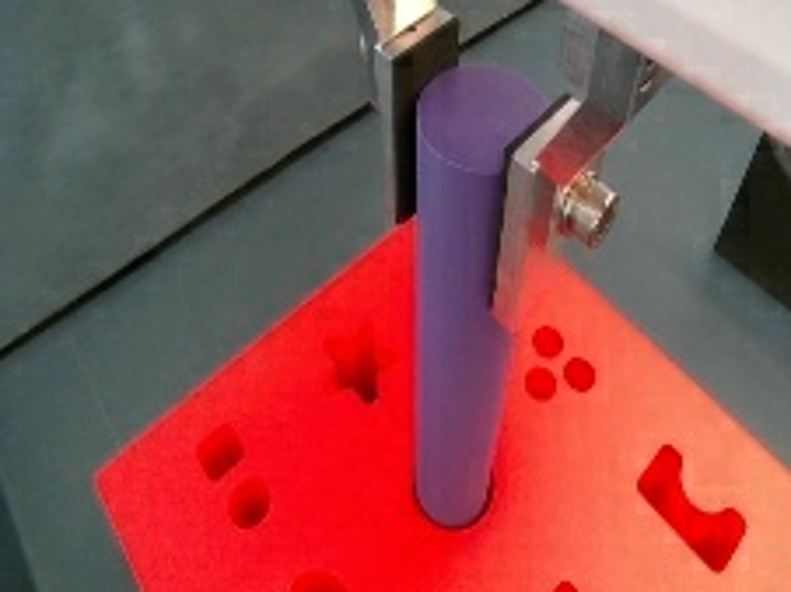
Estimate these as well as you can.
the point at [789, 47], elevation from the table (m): 0.230
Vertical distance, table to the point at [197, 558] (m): 0.049
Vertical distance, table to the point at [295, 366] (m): 0.049
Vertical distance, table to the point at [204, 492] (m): 0.049
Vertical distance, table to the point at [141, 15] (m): 0.083
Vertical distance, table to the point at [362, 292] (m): 0.050
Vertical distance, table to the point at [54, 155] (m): 0.054
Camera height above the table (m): 0.261
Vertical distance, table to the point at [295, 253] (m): 0.000
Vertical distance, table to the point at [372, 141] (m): 0.000
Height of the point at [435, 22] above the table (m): 0.193
